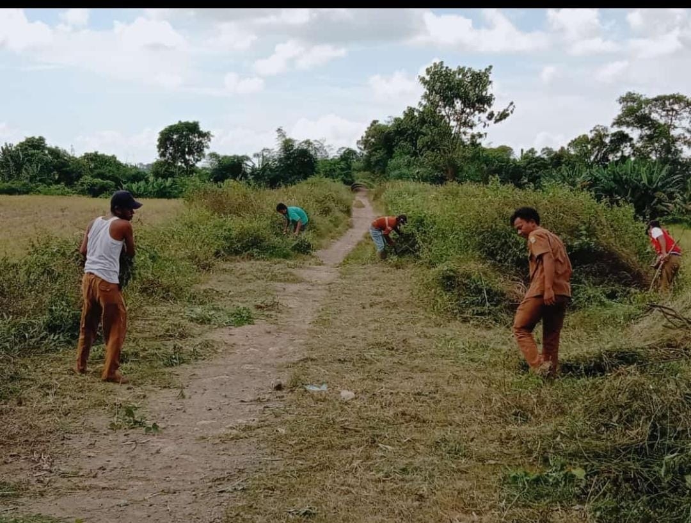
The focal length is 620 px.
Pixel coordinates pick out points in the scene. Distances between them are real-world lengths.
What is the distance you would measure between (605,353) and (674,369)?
930mm

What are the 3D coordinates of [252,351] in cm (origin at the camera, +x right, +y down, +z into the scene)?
(-101, 97, 679)

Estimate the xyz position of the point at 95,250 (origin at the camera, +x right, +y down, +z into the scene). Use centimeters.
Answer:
(-220, -10, 548)

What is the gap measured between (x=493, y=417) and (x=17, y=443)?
3397 mm

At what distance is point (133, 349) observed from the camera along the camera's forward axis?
642 centimetres

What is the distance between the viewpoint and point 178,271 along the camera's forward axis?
9836 mm

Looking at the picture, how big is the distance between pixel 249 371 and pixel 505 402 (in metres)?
2.47

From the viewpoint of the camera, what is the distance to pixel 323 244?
16922 millimetres

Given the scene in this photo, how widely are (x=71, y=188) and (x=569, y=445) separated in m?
39.1

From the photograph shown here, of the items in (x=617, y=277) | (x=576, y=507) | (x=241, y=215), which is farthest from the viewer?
(x=241, y=215)

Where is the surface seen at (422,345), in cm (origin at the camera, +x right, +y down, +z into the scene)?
(87, 94, 701)

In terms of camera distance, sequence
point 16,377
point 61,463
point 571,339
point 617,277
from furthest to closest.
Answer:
1. point 617,277
2. point 571,339
3. point 16,377
4. point 61,463

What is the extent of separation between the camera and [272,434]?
4.53 m

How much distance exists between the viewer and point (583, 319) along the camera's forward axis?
311 inches

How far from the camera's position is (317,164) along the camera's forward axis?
3878cm

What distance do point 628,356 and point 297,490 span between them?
3.25 m

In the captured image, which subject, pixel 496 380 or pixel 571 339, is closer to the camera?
pixel 496 380

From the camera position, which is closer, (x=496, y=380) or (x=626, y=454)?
(x=626, y=454)

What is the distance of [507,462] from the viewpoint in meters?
4.03

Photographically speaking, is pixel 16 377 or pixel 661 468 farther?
pixel 16 377

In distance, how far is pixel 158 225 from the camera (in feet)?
49.2

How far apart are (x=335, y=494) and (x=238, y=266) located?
908 cm

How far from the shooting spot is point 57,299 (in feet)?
22.2
